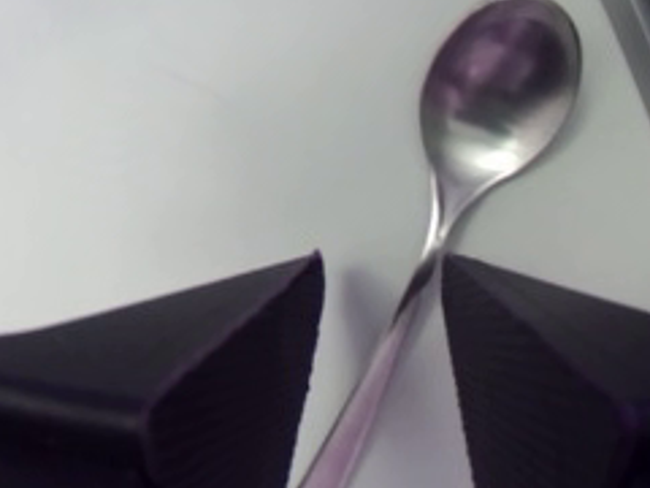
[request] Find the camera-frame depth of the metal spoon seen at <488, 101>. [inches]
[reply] 4.2 inches
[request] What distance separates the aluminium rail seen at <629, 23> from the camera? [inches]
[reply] 4.2 inches
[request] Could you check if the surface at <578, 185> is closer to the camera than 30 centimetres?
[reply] Yes
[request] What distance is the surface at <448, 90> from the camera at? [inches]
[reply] 4.3 inches
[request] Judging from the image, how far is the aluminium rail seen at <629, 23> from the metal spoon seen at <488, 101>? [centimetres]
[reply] 3.5 centimetres
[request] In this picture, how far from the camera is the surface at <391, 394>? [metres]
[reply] 0.134 metres
